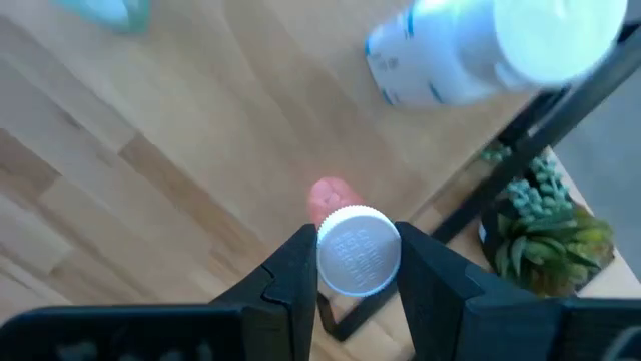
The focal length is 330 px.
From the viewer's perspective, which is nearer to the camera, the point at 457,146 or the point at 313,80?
the point at 313,80

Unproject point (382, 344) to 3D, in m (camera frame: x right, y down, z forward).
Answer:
(0.064, 0.192, 0.380)

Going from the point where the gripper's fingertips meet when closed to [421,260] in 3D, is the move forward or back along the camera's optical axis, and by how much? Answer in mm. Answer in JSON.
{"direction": "back", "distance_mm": 32}

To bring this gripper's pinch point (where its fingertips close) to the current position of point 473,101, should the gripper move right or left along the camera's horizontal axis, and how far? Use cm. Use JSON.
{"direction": "right", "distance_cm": 3.9}

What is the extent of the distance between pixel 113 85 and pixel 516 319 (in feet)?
0.532

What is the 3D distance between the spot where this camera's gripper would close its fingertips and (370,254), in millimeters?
16

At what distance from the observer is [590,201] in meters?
1.385

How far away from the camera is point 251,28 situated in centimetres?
14.4

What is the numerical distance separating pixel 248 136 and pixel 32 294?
291 millimetres

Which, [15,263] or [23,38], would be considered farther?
[15,263]

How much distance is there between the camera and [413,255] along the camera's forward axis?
83 millimetres

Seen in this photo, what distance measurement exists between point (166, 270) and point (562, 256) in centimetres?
35.0

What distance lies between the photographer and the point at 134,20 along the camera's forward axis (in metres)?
0.128

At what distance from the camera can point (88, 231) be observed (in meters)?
0.286

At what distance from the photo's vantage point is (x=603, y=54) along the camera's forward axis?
0.277 ft

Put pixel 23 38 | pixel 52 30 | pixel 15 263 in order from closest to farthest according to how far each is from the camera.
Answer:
1. pixel 52 30
2. pixel 23 38
3. pixel 15 263

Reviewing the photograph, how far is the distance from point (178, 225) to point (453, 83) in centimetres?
27.7

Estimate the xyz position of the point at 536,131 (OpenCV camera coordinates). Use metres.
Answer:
(0.093, -0.022, 0.143)

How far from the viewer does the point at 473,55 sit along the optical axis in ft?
0.289

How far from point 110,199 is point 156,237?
0.169 feet

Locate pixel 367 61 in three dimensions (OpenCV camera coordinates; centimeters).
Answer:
(1.9, -5.8, 15.7)

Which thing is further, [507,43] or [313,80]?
[313,80]

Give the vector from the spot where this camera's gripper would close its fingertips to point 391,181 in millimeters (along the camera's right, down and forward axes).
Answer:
(23, -19, 63)

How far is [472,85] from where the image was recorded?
98 millimetres

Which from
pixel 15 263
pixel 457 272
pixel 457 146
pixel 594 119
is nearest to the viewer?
pixel 457 272

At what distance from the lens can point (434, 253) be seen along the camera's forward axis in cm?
8.1

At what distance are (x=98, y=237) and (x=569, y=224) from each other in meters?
0.408
